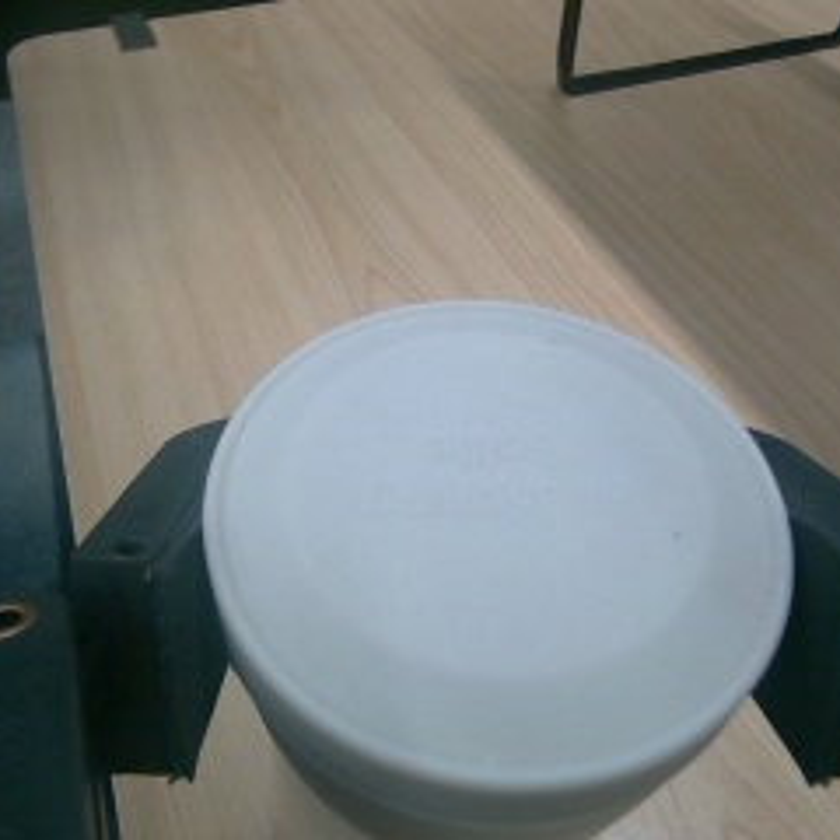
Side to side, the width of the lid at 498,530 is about 6.3 centimetres.
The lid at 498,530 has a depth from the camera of 8.4 centimetres.
